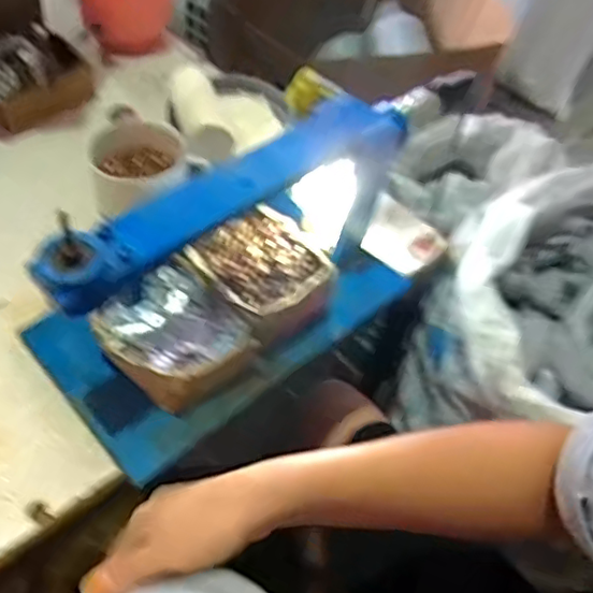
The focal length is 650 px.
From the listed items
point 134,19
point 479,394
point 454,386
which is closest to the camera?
point 479,394

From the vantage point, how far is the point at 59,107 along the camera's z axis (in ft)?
2.680

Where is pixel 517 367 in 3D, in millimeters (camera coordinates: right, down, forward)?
(209, 68, 656)

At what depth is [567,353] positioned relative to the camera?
69.7 cm

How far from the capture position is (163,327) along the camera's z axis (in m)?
0.606

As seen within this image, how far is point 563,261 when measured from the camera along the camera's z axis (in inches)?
36.03

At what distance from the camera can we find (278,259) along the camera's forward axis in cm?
64.6

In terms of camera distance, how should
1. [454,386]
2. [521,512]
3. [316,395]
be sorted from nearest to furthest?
1. [521,512]
2. [454,386]
3. [316,395]

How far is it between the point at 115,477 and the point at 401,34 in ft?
4.784

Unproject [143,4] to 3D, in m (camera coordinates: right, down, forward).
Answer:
(-0.231, -0.442, 0.953)

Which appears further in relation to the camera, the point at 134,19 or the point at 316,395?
the point at 134,19

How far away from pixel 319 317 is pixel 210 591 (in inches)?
12.75

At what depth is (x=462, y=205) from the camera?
3.418 feet

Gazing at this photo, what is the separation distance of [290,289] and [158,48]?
1.995 feet

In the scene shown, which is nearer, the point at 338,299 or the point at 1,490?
the point at 1,490

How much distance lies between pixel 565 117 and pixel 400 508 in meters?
1.978

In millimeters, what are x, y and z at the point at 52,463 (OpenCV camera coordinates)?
(-209, 143, 545)

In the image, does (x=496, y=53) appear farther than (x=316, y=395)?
Yes

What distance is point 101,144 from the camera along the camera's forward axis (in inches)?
28.86

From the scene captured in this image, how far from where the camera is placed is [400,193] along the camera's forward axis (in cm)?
103.6

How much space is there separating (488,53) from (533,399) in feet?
3.137

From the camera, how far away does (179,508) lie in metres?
0.411

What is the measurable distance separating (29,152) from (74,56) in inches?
6.61
